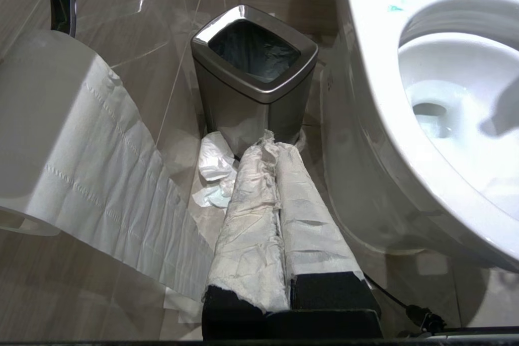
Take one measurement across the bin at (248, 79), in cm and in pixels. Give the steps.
Real span ~ 23.9 cm
Edge pixels: (199, 89), (314, 66)
Span in pixels = sqrt((314 - 199)**2 + (89 - 66)**2) = 117 px
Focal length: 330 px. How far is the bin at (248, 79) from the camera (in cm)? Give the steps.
Distance = focal length * real span / span in pixels = 330 * 23.9 / 117 = 67.4 cm
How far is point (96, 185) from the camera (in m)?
0.194
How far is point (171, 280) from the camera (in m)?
0.364
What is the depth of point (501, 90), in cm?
56.1
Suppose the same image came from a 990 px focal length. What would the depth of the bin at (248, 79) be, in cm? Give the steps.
Distance = focal length * real span / span in pixels = 990 * 23.9 / 117 = 202.2 cm
